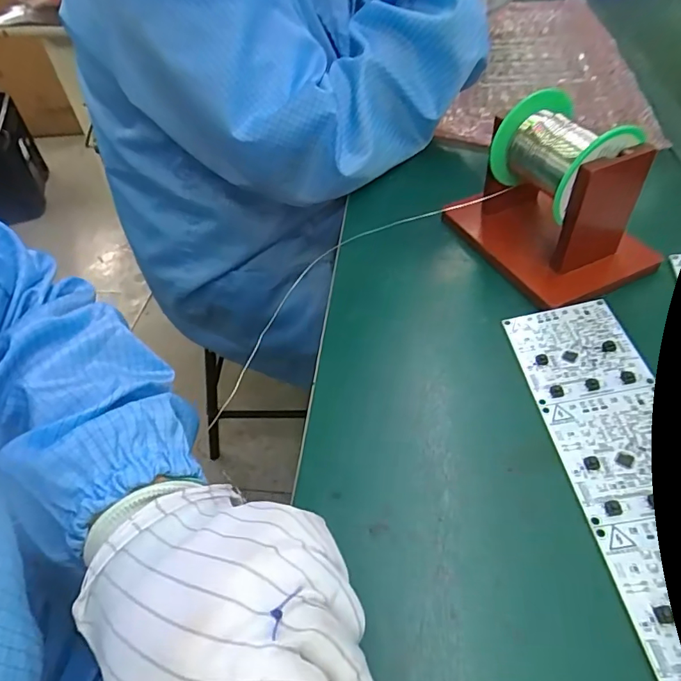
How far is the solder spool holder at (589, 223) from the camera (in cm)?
34.4
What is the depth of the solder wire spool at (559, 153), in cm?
32.7
